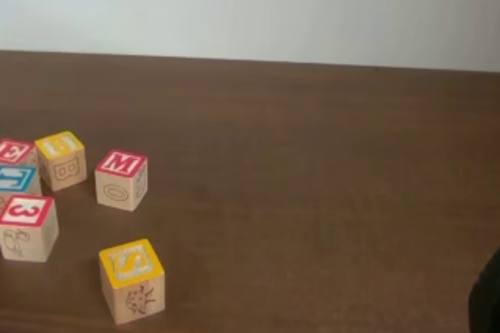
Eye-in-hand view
For my lab report, what is the width of the yellow block @ (132, 266) (centimeters)?
2.9 centimeters.
I want to know how far the yellow block @ (132, 266) is from the camera. [centimeters]
29.0 centimeters.
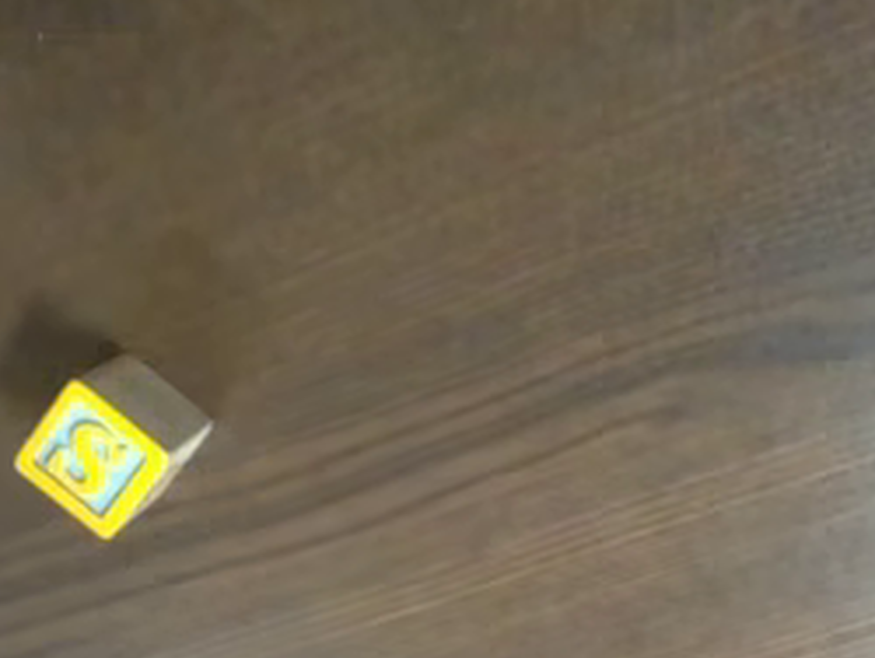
I want to know how far the yellow block @ (89, 460) is from the camera. [centimeters]
28.0 centimeters.
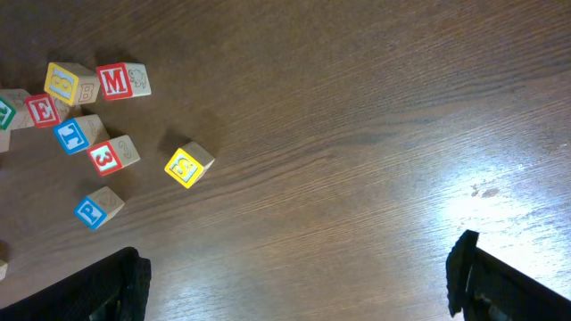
I want to know how far the yellow block @ (183, 168) is from the camera. [centimeters]
28.0 centimeters.
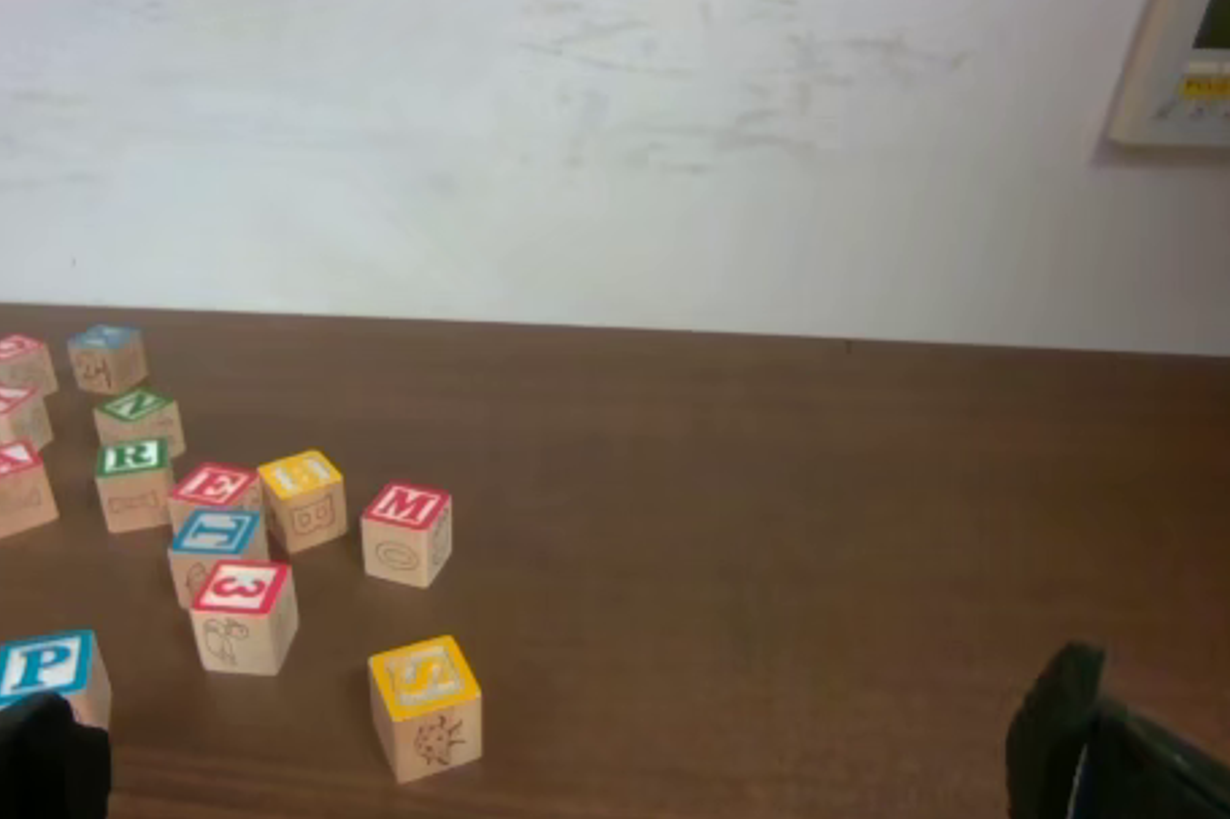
I want to know how far the yellow block @ (425, 682) is from the camera. [centimeters]
29.0 centimeters.
